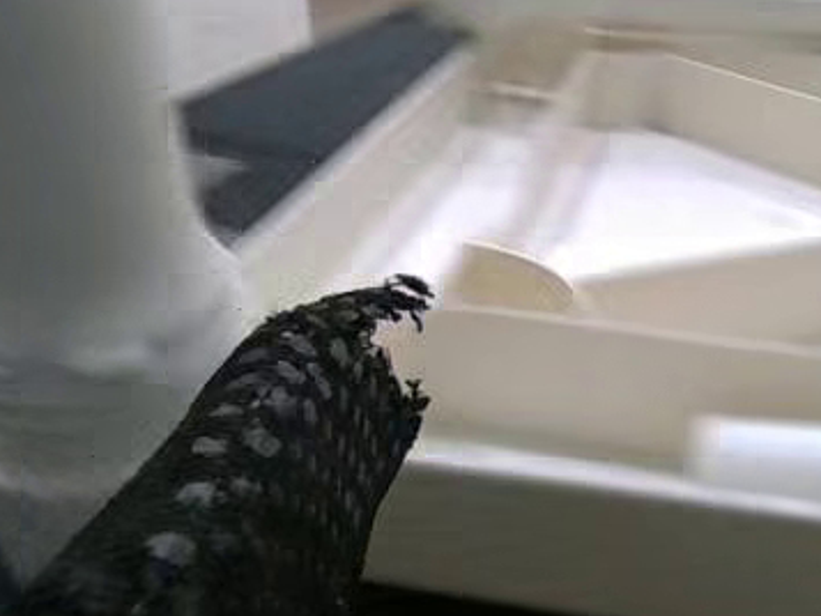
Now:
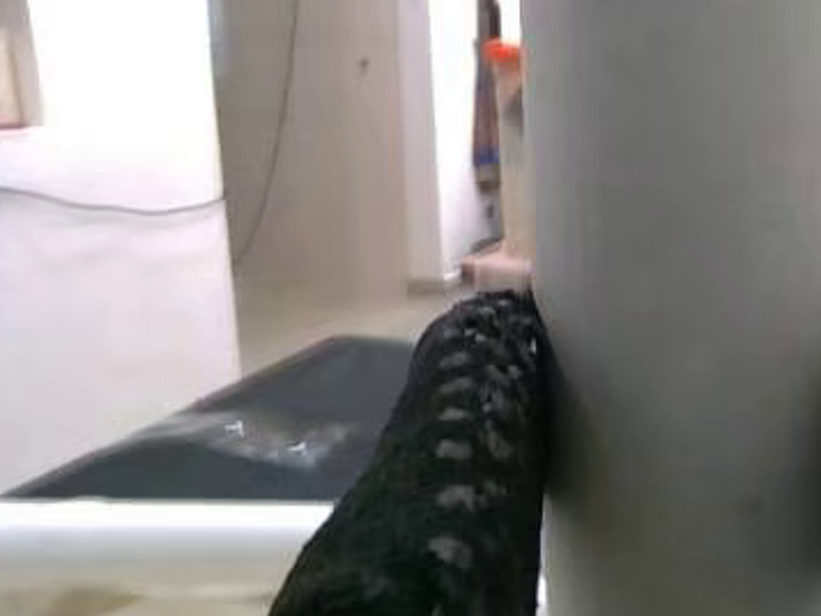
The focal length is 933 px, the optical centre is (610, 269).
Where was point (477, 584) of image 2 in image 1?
on the gripper
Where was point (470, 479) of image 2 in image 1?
on the gripper
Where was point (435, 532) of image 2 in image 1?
on the gripper
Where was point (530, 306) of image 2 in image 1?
on the gripper
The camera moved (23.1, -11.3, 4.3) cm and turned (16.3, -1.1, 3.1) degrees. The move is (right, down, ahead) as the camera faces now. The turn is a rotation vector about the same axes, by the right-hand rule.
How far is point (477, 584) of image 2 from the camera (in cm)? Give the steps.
Match in image 1: it moves with the camera, so can't triangulate
Estimated depth ≈ 6.0 cm
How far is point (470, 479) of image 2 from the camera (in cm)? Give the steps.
Match in image 1: it moves with the camera, so can't triangulate
Estimated depth ≈ 6.5 cm
